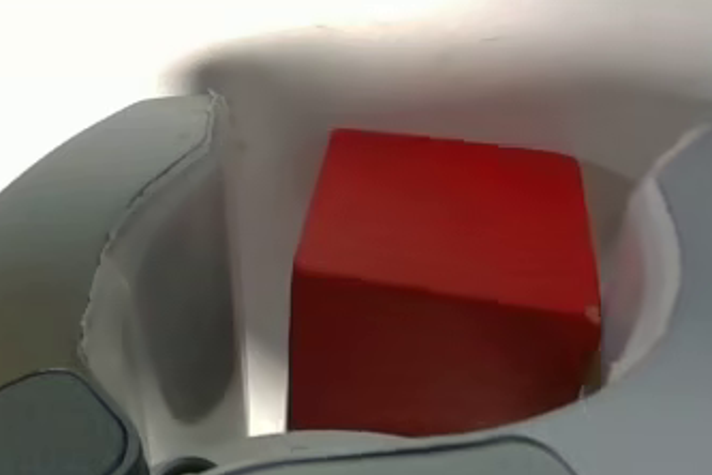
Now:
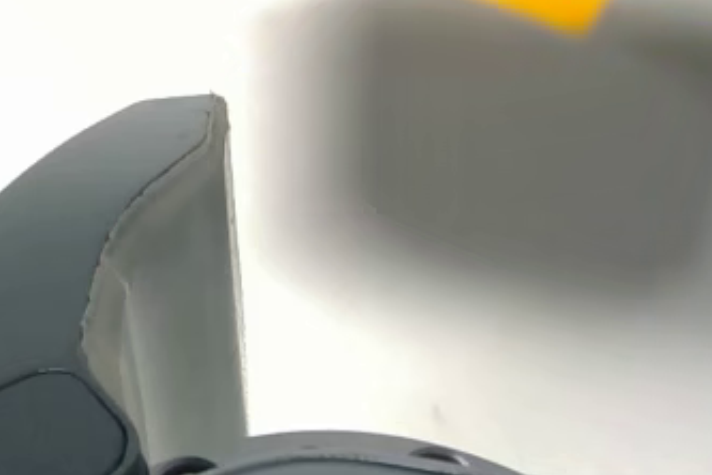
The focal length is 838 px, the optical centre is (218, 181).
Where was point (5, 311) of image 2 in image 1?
on the gripper
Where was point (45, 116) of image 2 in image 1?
out of view
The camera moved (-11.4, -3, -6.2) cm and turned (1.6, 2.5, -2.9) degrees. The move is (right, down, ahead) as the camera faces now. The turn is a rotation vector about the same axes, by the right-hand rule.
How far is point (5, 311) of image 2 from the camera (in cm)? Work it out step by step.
In image 1: it moves with the camera, so can't triangulate
Depth by eye: about 8.1 cm
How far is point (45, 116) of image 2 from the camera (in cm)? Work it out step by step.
In image 1: out of view, so can't triangulate
Depth by eye: about 23.5 cm
